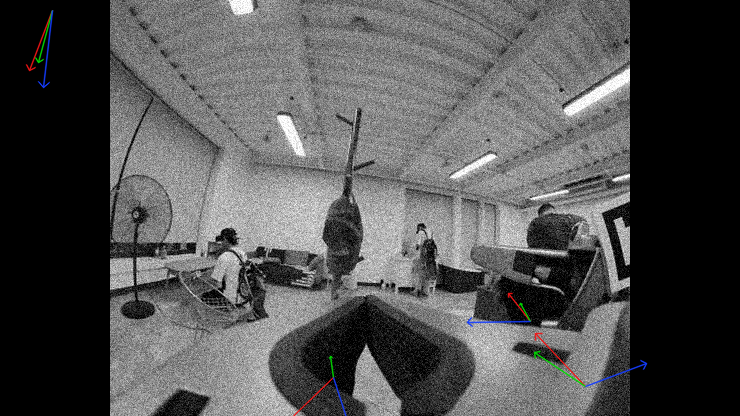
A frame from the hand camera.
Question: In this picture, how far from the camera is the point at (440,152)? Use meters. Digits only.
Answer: 3.89

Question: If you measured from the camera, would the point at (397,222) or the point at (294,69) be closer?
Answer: point at (294,69)

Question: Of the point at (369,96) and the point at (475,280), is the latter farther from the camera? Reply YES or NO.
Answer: YES

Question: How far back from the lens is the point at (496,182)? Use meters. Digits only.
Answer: 4.83

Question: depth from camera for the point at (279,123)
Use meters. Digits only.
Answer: 3.26

